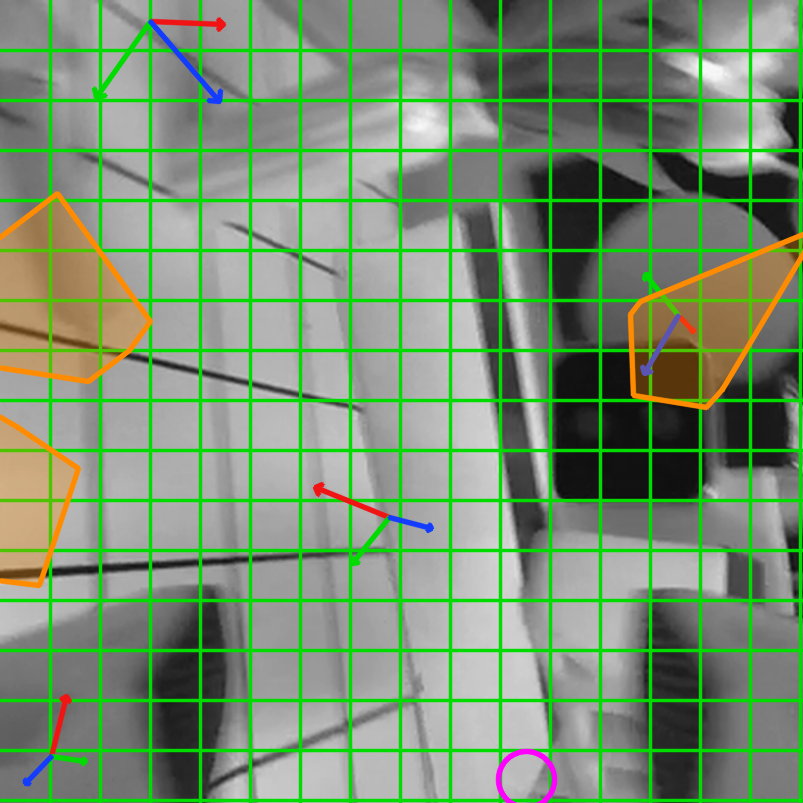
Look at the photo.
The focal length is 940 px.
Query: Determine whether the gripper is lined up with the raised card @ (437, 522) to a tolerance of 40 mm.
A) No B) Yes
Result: B
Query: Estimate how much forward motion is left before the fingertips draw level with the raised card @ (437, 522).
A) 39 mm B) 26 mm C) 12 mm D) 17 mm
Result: A
